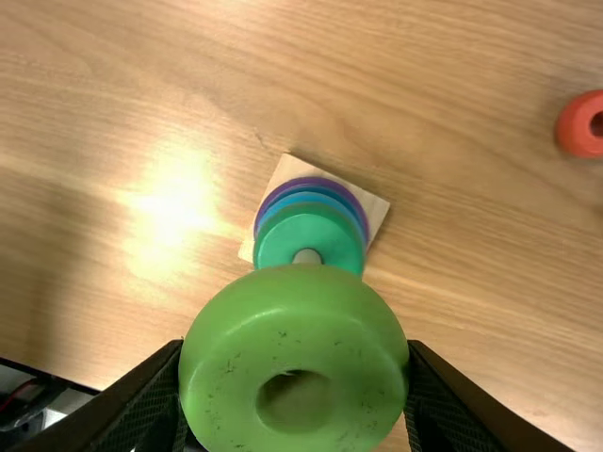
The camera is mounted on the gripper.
Which of the spot at pixel (248, 313) and the spot at pixel (543, 394) is at the greater distance from the camera?
Answer:
spot at pixel (543, 394)
Estimate how far from the lens the spot at pixel (552, 363) is. [centimeters] Digits only.
Answer:
29.1
Depth of the spot at pixel (597, 208) from the viewer? [centimeters] Digits only.
Answer:
26.4
The spot at pixel (205, 33) — depth? [centimeters] Digits only.
Answer:
25.8
what depth is the spot at pixel (516, 218) at
[centimeters] Digits only.
Answer:
26.9
Now find how far the spot at pixel (552, 363) is from the spot at pixel (516, 218). [centimeters] Digits only.
Answer:
12.6
What is the depth value of the spot at pixel (458, 352)? [centimeters] Digits only.
Answer:
29.5
